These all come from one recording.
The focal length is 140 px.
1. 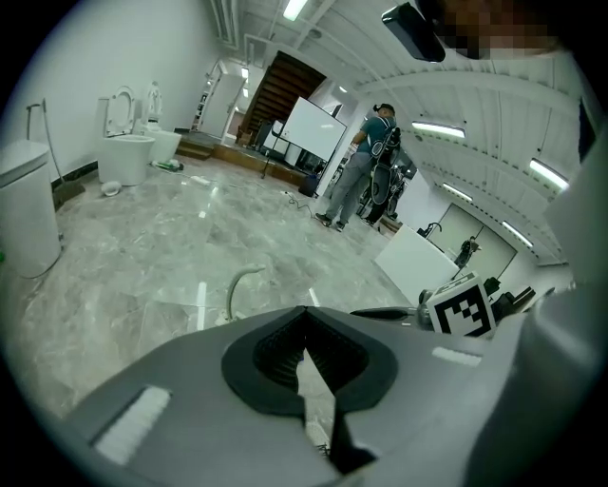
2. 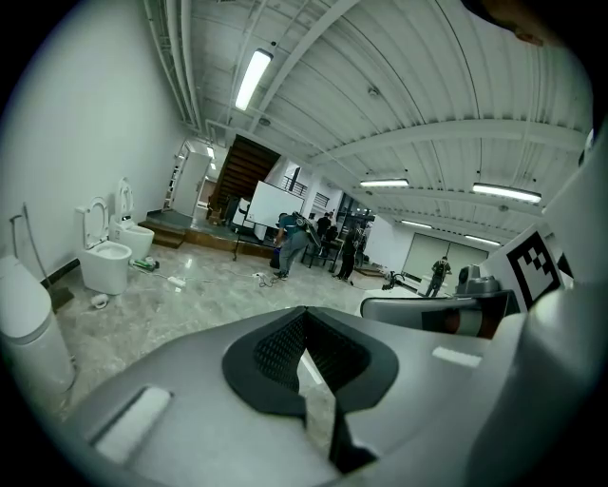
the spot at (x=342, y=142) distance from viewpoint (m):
2.38
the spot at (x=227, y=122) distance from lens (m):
2.21
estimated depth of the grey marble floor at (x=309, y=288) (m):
2.54
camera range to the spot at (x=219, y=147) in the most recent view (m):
3.52
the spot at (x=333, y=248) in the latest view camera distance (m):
4.19
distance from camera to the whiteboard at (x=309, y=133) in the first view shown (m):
2.36
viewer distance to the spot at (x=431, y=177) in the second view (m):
2.16
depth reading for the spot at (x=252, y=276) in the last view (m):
2.25
